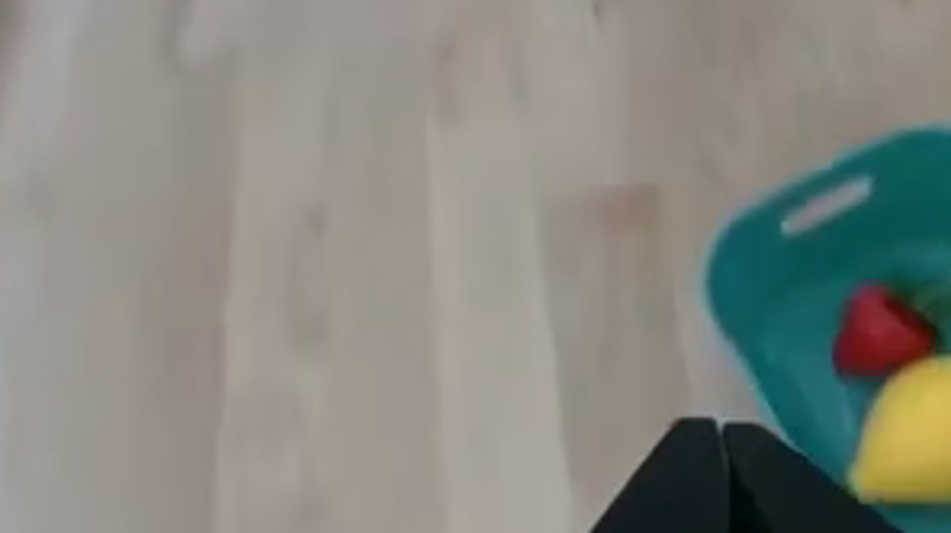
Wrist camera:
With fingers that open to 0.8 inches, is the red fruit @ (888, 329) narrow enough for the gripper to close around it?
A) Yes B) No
B)
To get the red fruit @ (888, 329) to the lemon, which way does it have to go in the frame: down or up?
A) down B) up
A)
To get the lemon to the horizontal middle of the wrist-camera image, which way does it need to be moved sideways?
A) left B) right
A)
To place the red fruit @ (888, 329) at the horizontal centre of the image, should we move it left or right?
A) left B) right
A)
